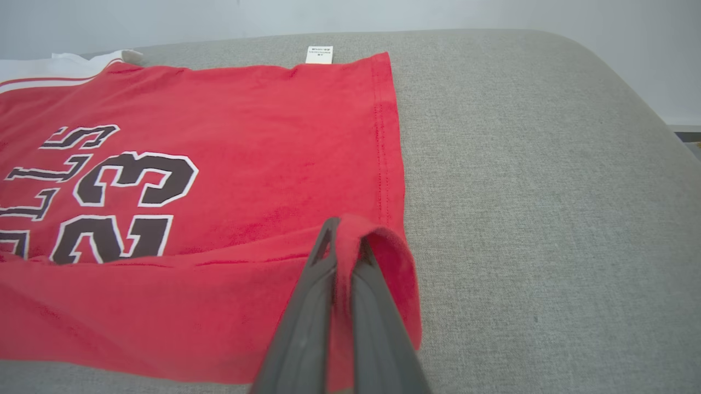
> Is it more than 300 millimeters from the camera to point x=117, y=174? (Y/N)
N
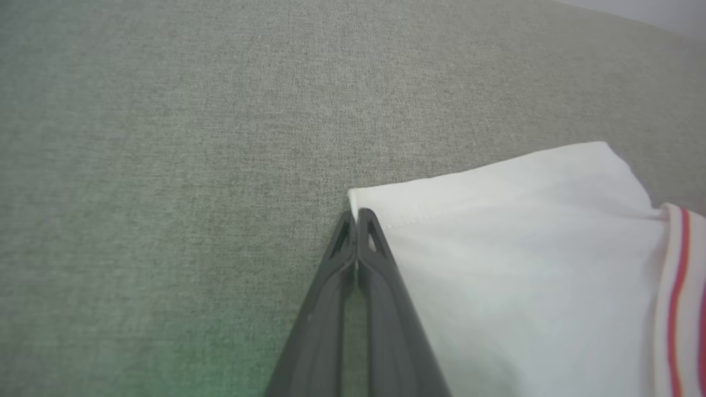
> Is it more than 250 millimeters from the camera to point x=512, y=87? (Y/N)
N
